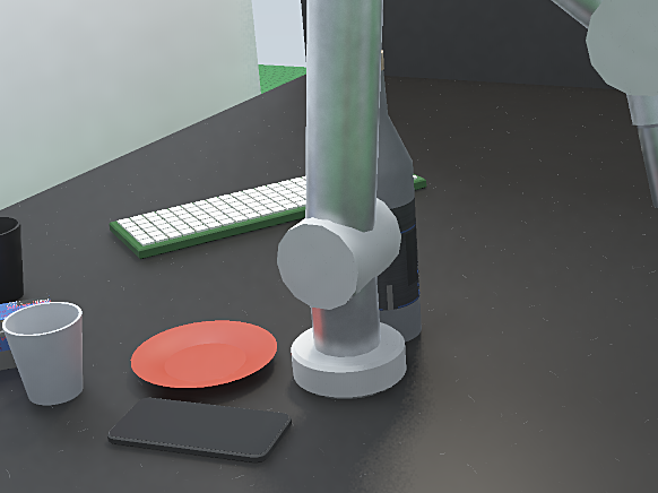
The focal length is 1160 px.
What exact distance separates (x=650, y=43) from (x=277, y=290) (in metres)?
0.611

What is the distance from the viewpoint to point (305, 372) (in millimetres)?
1122

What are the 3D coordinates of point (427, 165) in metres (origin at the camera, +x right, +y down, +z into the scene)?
(0.150, -0.122, 1.768)

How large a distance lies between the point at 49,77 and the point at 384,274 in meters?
1.016

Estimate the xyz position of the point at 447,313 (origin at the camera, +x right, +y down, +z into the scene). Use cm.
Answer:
(12.9, 7.4, 127.8)

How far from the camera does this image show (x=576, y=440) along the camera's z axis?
1019 millimetres

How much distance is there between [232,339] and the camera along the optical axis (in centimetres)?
124.1

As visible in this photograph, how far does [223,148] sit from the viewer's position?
1.942m

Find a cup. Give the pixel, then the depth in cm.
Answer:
[48,352], 112.0 cm

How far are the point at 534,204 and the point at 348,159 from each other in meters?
0.592

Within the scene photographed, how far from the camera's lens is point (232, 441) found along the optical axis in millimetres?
1043

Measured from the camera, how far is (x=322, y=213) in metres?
1.071

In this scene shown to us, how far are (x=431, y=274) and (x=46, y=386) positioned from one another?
0.480m

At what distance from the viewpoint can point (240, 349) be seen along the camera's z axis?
1224 mm

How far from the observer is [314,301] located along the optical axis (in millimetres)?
1094

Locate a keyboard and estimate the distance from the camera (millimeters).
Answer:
[216,218], 1572 millimeters
